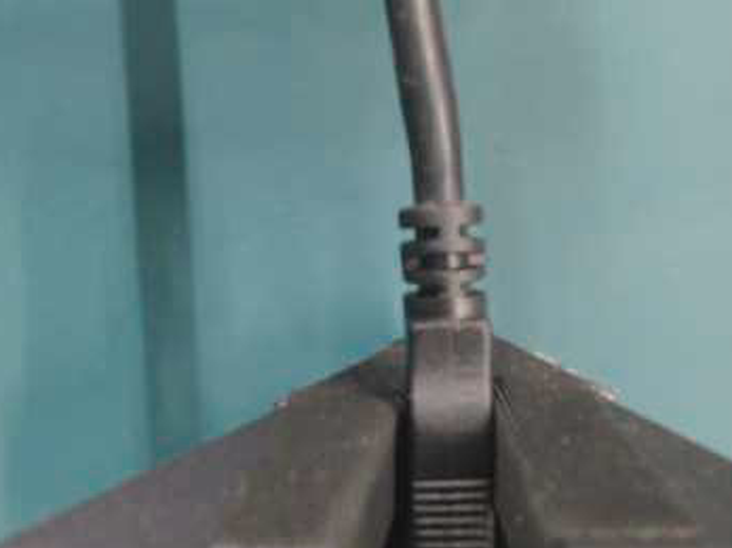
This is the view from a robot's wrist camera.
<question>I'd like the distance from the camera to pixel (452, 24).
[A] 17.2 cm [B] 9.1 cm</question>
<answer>A</answer>
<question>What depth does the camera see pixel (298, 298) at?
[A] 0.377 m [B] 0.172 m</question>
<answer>B</answer>
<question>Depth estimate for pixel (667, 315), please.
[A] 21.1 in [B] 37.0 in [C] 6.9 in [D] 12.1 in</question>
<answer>C</answer>
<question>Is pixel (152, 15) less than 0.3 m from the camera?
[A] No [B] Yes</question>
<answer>B</answer>
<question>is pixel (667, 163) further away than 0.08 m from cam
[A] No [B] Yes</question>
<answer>B</answer>
